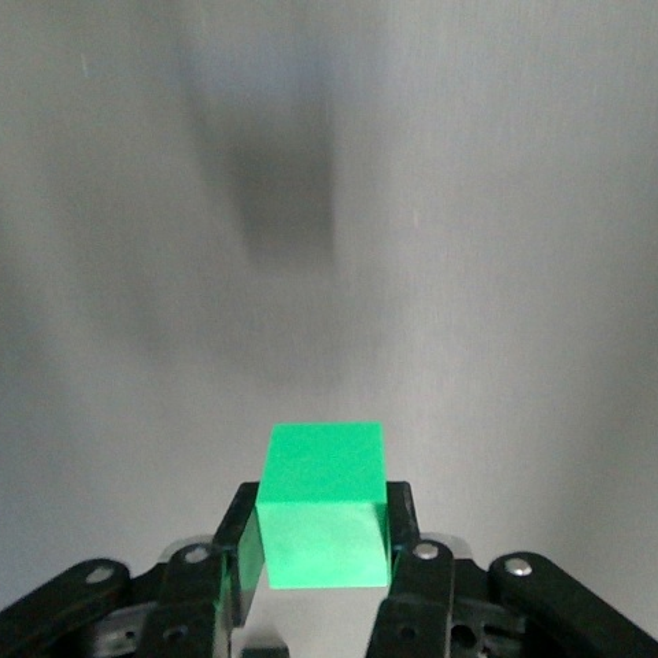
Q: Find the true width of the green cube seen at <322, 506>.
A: around 3.4 cm
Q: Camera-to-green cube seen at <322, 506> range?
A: around 13.9 cm
